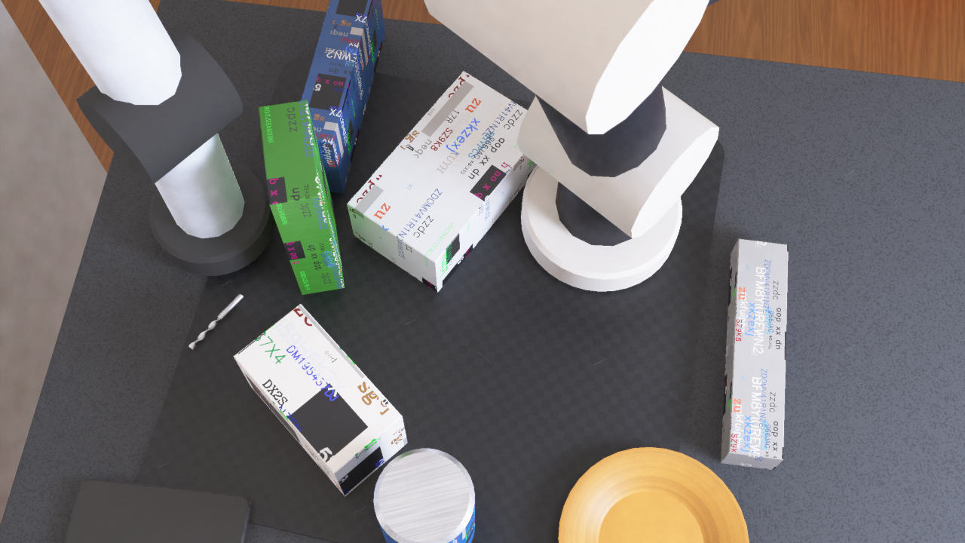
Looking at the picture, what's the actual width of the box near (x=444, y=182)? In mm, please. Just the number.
109

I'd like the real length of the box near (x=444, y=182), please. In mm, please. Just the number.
180

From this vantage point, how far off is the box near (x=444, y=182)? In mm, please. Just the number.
968

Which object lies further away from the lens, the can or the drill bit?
drill bit

